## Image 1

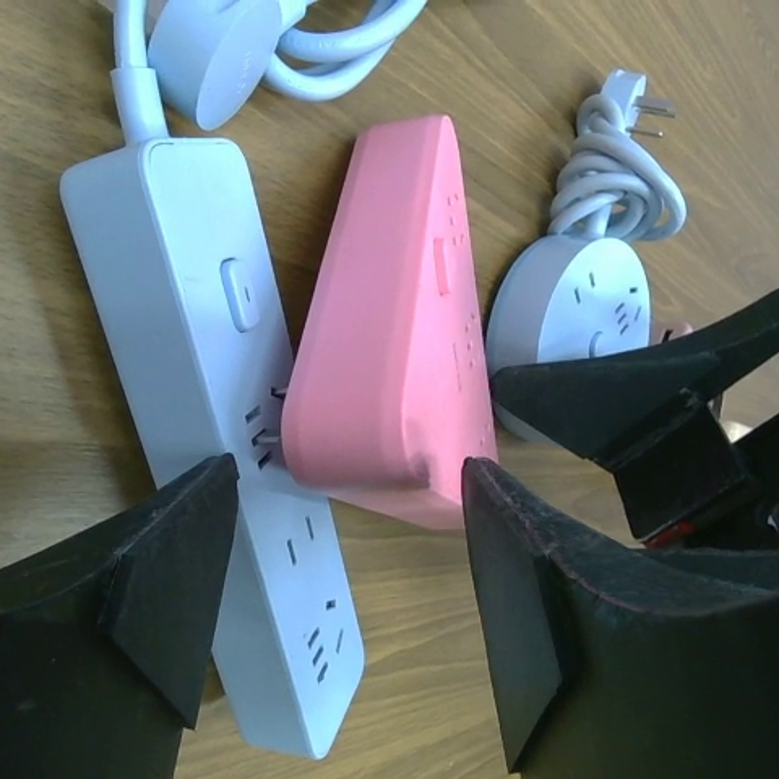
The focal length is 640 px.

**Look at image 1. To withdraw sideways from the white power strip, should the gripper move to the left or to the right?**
right

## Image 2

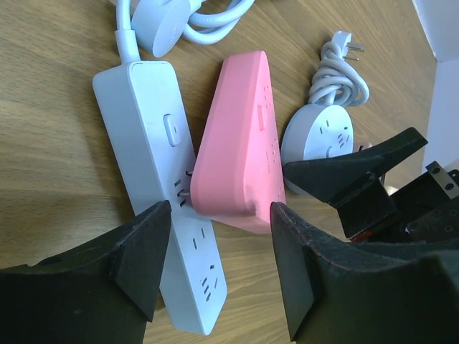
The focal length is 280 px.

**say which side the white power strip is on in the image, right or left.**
left

